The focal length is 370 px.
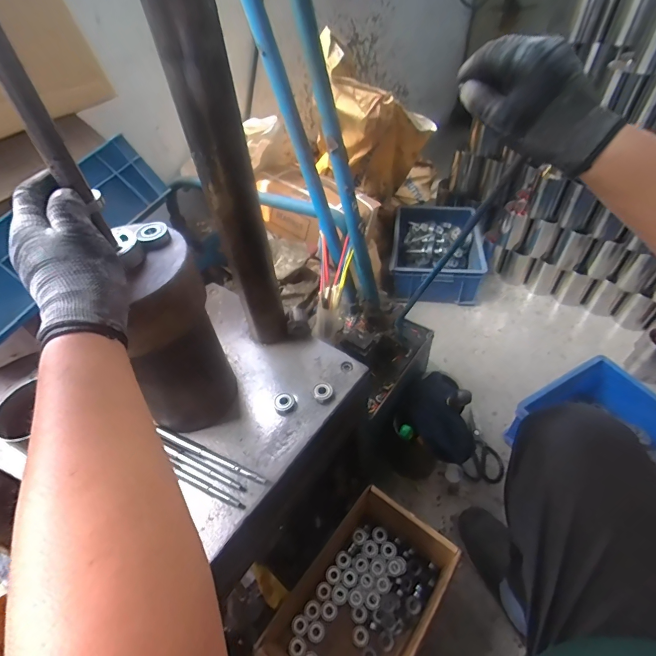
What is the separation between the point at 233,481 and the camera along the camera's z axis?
479mm

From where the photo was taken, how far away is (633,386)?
84.5cm

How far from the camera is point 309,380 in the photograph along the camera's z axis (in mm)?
584

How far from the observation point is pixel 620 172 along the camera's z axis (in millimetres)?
341

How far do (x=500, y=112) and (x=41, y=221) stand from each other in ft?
1.326

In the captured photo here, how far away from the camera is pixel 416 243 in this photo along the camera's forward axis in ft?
4.361

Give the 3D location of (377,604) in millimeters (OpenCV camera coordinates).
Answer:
(94, 520, 700)

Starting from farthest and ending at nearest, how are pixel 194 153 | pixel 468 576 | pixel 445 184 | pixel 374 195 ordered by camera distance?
pixel 445 184
pixel 374 195
pixel 468 576
pixel 194 153

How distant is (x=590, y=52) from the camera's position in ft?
3.542

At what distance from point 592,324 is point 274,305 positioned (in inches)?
40.57

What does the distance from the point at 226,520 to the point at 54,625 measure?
1.071 ft

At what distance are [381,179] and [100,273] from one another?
1.091 metres

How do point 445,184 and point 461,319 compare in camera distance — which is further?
point 445,184

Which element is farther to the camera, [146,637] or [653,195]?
[653,195]

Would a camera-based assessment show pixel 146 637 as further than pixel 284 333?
No

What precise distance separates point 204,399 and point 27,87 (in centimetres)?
36.2

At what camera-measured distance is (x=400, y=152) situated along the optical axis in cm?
113.6

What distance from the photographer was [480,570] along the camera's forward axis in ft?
2.438

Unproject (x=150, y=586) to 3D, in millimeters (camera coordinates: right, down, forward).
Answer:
(-80, 117, 168)

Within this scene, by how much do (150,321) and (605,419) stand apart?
0.528 meters

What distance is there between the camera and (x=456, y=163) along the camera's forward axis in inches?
55.21

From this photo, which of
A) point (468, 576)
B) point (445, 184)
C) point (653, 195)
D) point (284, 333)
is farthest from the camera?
point (445, 184)

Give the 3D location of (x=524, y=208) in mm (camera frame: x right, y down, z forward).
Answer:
(664, -405, 1262)
